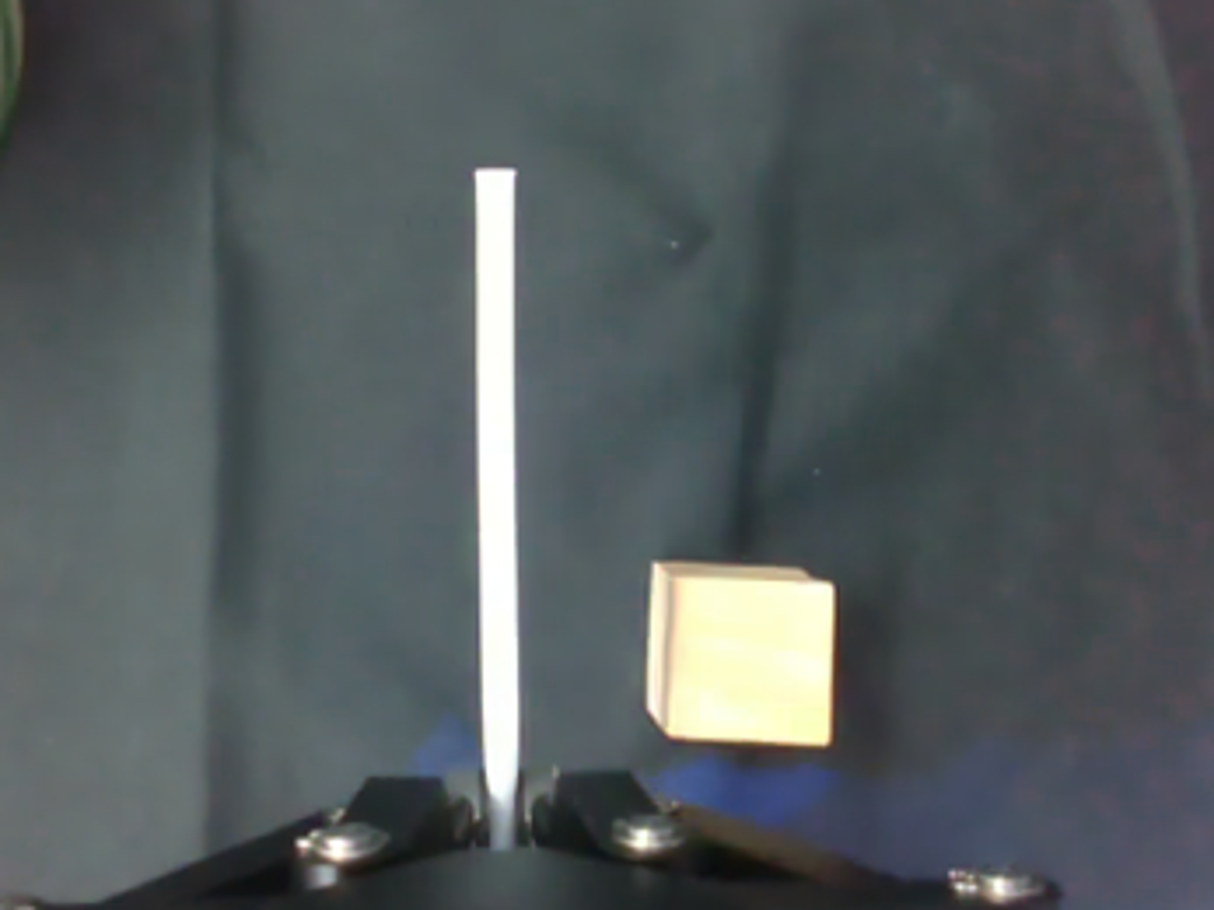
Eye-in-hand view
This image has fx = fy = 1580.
- How far off is the small wooden cube from whoever took this picture?
- roughly 29.0 centimetres
- In the real world, how wide is the small wooden cube?
- roughly 3.3 centimetres
